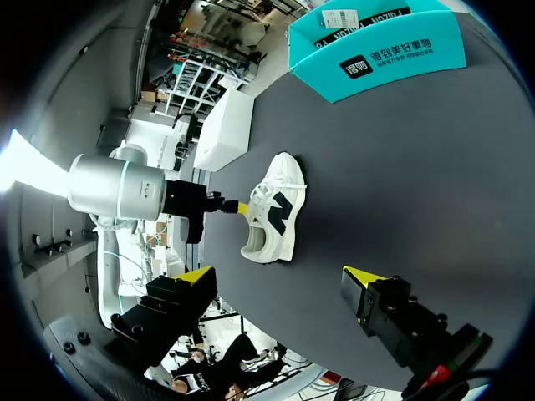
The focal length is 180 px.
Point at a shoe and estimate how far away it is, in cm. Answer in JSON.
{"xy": [277, 198], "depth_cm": 41.3}
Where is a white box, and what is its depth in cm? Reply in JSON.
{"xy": [223, 141], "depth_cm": 62.1}
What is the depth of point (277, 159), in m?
0.450
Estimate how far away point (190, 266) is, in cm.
131.4
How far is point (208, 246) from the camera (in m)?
0.953
